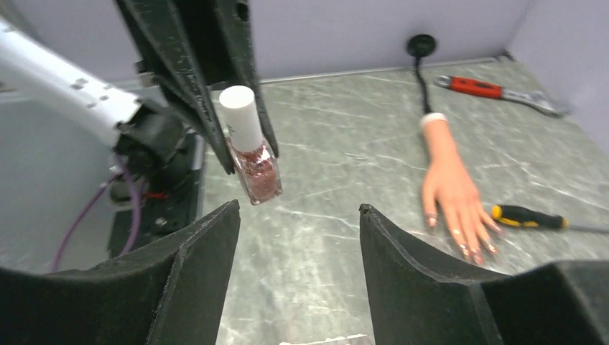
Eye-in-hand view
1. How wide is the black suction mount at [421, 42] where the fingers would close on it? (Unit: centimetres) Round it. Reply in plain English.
Measured across, the black suction mount at [421, 42] comes to 6 centimetres.
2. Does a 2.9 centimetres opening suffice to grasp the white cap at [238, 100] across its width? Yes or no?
yes
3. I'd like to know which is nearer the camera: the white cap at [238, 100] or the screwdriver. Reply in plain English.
Between the screwdriver and the white cap at [238, 100], the nearer to the camera turns out to be the white cap.
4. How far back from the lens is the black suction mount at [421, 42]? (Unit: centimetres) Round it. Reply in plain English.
The black suction mount at [421, 42] has a depth from the camera of 67 centimetres.
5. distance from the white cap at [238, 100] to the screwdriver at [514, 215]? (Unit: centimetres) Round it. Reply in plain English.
The actual distance between the white cap at [238, 100] and the screwdriver at [514, 215] is close to 46 centimetres.
